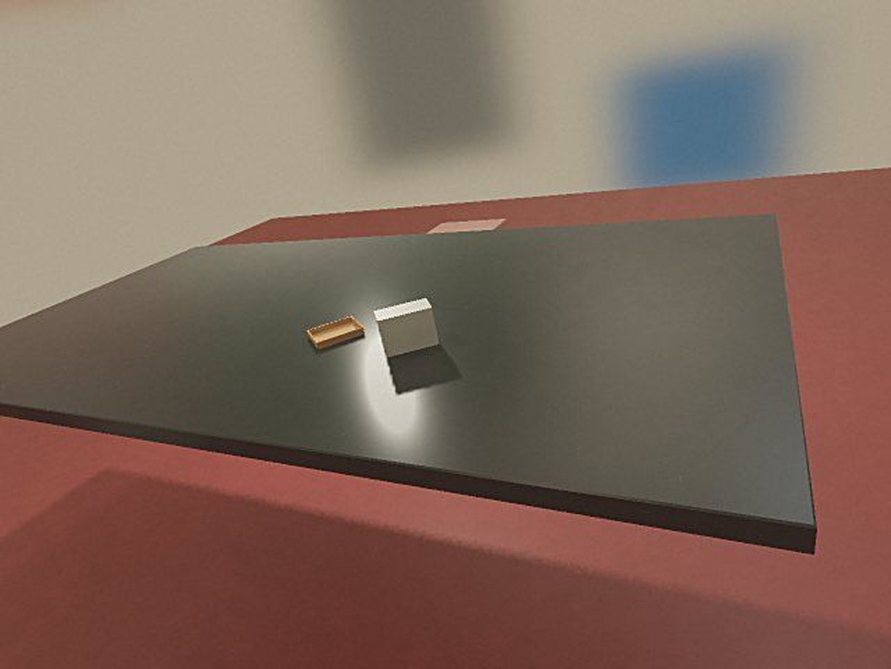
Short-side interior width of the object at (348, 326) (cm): 6.4
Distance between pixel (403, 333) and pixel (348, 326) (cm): 17.7
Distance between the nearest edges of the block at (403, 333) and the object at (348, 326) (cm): 7.2
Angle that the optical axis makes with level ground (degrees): 24
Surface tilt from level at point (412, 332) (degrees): 90
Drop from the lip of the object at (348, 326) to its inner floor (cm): 1.0
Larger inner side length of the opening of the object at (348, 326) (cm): 7.6
